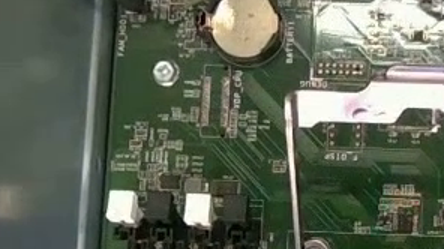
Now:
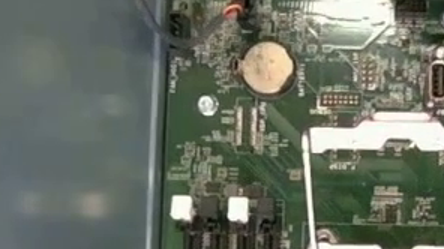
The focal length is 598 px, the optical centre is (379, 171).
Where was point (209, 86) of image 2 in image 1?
[168, 48]
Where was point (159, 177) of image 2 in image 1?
[100, 167]
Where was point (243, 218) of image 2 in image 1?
[205, 221]
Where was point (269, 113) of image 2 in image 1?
[246, 85]
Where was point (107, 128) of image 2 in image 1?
[8, 90]
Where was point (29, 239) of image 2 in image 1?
out of view
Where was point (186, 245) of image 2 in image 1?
out of view
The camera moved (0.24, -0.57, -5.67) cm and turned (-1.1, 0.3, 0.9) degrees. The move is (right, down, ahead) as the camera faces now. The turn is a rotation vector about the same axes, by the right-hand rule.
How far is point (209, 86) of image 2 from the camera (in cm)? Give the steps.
Same point in image 1: (168, 48)
Lens distortion: small
Without the rotation = (168, 48) rotated by (1.1, -0.3, -0.9) degrees = (162, 39)
Shift in x = 162 − 209 = -47 px
Pixels from centre = 162 − 379 = -217 px
Depth = (focal length × move right − pixels from centre × move ahead) / shift = (598 × 0.24 − (-217) × (-5.67)) / (-47) = (143.52 − 1230.39) / (-47) = -1086.87 / (-47) = 23.1 cm
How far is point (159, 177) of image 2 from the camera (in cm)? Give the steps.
Same point in image 1: (100, 167)
Lens distortion: small
Without the rotation = (100, 167) rotated by (1.1, -0.3, -0.9) degrees = (96, 160)
Shift in x = 96 − 159 = -63 px
Pixels from centre = 96 − 379 = -283 px
Depth = (focal length × move right − pixels from centre × move ahead) / shift = (598 × 0.24 − (-283) × (-5.67)) / (-63) = (143.52 − 1604.61) / (-63) = -1461.09 / (-63) = 23.2 cm
